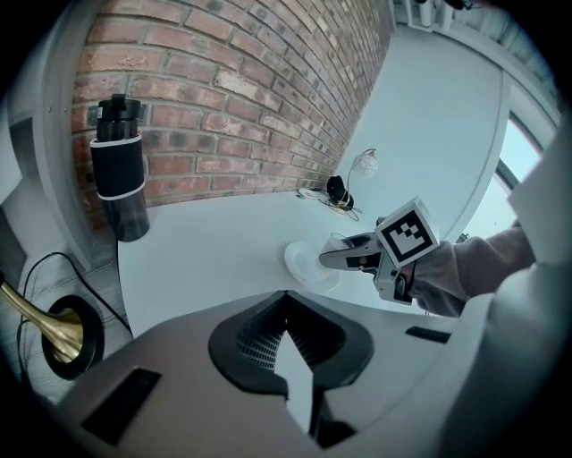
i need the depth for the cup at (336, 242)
10.0 in

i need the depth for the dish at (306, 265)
12.4 in

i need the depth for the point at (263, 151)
18.0 in

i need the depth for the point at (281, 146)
20.0 in

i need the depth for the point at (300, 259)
12.7 in

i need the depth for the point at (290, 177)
26.9 in

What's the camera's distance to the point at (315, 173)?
34.2 in

